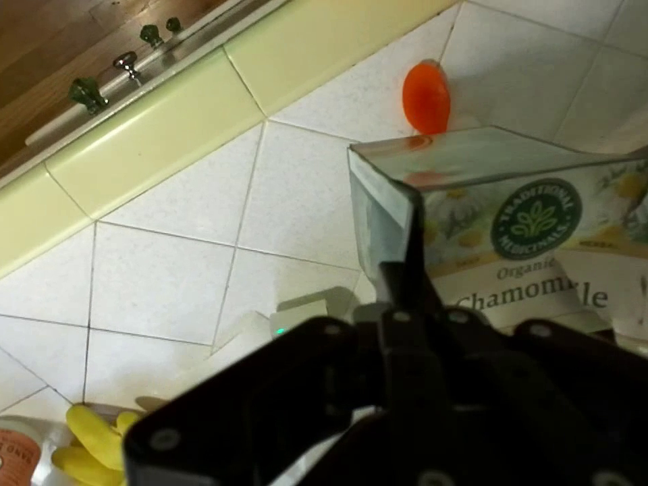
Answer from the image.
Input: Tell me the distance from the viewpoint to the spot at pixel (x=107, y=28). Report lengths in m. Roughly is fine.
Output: 1.13
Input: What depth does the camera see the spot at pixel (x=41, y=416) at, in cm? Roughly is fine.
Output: 47
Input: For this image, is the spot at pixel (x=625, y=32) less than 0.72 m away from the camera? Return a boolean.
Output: true
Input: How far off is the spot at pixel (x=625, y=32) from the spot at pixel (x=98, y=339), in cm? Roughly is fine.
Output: 48
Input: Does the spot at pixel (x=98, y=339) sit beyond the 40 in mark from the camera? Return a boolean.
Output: false
